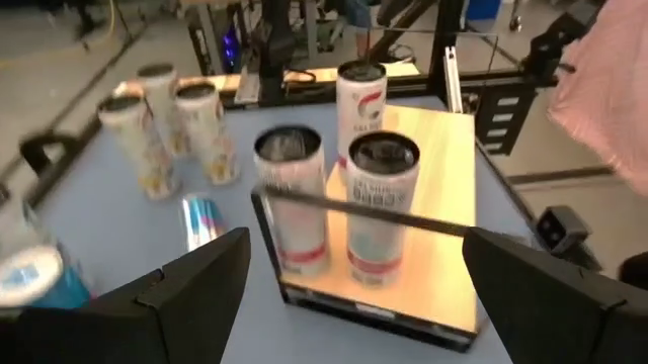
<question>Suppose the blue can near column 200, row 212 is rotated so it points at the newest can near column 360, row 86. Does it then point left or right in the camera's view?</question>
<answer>right</answer>
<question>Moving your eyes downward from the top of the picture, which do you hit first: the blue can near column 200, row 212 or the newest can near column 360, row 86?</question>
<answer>the newest can</answer>
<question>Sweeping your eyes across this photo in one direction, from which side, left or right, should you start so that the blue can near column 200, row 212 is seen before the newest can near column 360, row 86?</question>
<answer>left</answer>
